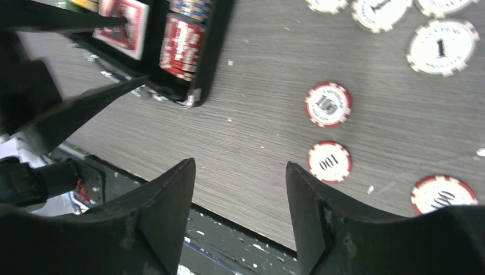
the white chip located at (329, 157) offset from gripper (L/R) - right: 82 mm
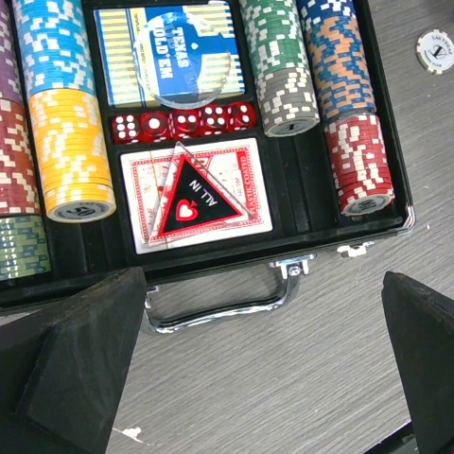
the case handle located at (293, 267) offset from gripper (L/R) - right: 20 mm
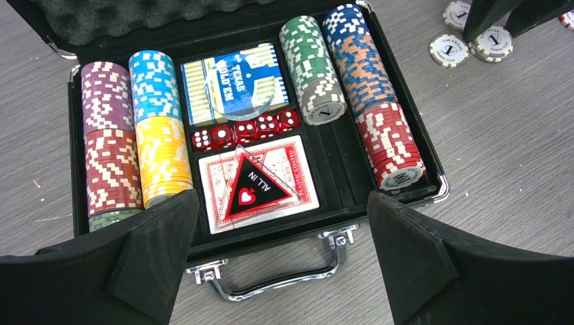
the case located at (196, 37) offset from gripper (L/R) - left: 80 mm
